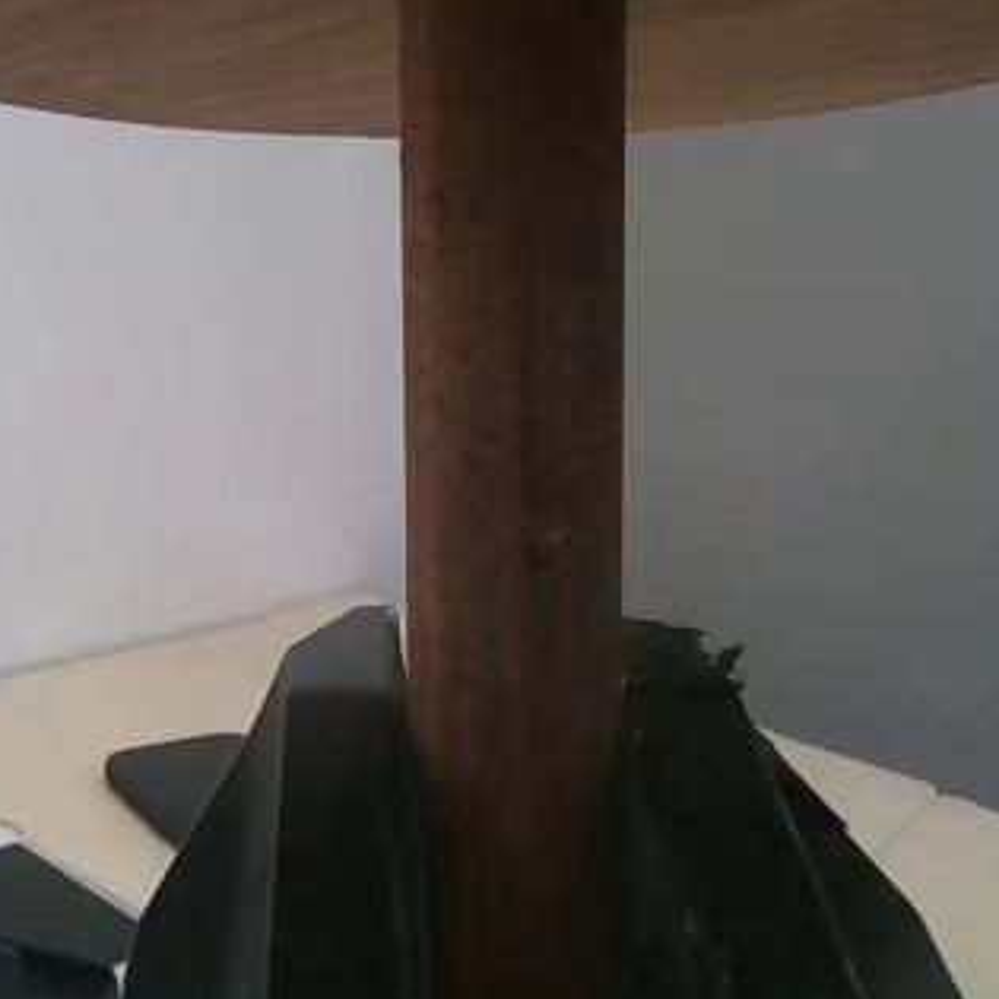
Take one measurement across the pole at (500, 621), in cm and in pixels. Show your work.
Real size ~ 1.2 cm
Edges: (407, 621), (620, 621)
Apparent size = 620 - 407 = 213 px
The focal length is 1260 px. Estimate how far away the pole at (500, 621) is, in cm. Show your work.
Distance = focal length * real size / apparent size = 1260 * 1.2 / 213 = 7.1 cm
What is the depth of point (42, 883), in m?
0.452
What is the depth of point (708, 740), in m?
0.073
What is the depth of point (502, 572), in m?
0.069
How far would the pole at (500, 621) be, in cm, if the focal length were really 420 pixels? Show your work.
Distance = focal length * real size / apparent size = 420 * 1.2 / 213 = 2.4 cm
